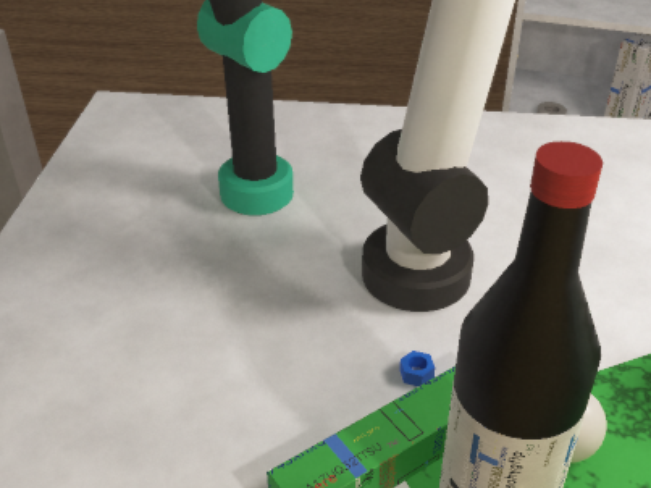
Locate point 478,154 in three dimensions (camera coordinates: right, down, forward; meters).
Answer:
(0.181, -0.106, 0.922)

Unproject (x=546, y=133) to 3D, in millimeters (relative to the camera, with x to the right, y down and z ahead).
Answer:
(274, -137, 961)

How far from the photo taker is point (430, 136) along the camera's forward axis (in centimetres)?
62.7

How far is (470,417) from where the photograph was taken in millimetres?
424

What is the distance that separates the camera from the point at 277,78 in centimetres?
287.3

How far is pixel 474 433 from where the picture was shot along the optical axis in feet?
1.40

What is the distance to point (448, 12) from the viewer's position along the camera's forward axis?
0.58 meters

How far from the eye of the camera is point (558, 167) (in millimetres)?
341

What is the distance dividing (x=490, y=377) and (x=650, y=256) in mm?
448

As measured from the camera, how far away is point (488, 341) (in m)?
0.40

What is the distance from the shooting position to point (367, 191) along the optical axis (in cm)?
70.0

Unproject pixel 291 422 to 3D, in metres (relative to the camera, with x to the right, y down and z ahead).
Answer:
(-0.026, 0.138, 0.613)

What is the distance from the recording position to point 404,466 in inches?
21.83
